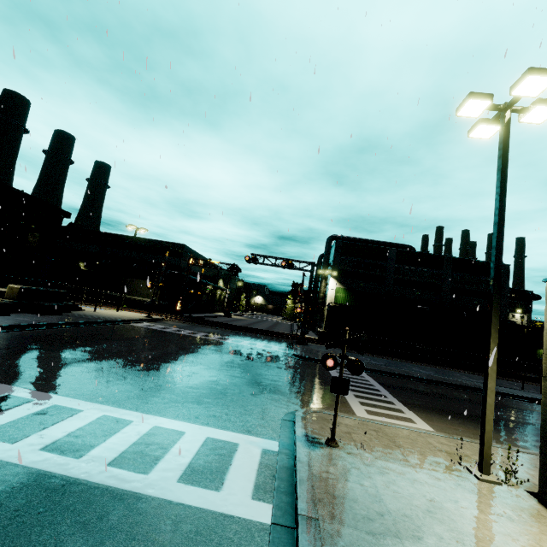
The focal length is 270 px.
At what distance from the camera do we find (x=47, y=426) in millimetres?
6148

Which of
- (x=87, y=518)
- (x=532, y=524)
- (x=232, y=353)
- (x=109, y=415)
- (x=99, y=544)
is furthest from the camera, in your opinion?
(x=232, y=353)

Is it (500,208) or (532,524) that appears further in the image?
(500,208)

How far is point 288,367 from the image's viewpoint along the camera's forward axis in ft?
56.6

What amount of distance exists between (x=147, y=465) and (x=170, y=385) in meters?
4.99

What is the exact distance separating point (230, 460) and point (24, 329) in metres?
15.7

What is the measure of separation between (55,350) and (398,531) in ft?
46.5

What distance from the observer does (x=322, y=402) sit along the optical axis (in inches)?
444

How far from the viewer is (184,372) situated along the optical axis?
12266mm

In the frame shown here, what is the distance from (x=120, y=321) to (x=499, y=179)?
87.5ft

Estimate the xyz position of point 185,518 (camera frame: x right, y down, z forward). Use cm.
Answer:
(-138, 382, 427)

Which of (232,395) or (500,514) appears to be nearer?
(500,514)

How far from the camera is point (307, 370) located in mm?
17156

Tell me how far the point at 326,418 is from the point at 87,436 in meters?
6.53

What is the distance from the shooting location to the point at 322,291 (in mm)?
41438

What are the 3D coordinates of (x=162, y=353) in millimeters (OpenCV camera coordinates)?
(-6168, 4454, 15242)

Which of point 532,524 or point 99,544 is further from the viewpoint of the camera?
point 532,524

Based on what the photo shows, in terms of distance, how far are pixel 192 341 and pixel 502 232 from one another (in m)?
19.3

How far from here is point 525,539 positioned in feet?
15.4

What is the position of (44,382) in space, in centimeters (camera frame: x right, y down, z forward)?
(-718, 341, 856)

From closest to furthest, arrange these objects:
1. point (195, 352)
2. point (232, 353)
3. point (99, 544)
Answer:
point (99, 544) < point (195, 352) < point (232, 353)

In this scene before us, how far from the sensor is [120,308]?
33.3 m

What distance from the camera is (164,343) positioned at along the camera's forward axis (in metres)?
18.3
